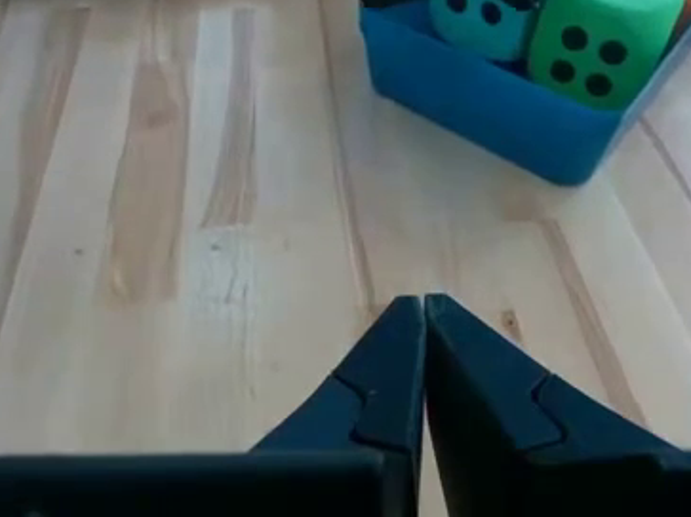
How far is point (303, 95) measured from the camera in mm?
438

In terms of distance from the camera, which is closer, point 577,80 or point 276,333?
point 276,333

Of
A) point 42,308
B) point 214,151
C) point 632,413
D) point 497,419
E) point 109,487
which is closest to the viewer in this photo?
point 109,487

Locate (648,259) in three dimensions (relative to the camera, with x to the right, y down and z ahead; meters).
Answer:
(0.173, 0.000, 0.346)

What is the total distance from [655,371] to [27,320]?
318 millimetres

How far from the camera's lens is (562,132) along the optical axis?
13.77 inches

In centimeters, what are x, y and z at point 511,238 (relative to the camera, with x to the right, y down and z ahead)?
(9.6, -1.2, 35.6)

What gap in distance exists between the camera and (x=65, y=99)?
43.5cm

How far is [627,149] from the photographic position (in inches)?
15.82

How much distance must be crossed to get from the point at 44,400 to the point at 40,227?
0.112 metres

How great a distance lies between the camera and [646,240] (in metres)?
0.354

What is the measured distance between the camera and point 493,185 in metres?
0.382

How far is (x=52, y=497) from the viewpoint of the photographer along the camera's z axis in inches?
1.38

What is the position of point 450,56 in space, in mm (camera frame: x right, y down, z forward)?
(63, -122, 366)

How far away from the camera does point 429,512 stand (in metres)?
0.266

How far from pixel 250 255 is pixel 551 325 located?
0.546 feet

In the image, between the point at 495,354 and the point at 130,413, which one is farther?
the point at 130,413

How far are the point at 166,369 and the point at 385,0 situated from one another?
21.1 centimetres

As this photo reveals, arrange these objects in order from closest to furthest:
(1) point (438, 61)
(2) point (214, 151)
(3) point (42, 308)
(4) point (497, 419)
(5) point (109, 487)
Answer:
(5) point (109, 487)
(4) point (497, 419)
(3) point (42, 308)
(1) point (438, 61)
(2) point (214, 151)

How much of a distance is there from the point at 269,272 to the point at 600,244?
0.190 metres

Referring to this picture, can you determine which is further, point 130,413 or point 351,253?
point 351,253

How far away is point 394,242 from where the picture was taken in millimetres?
355

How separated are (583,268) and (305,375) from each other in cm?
16.4
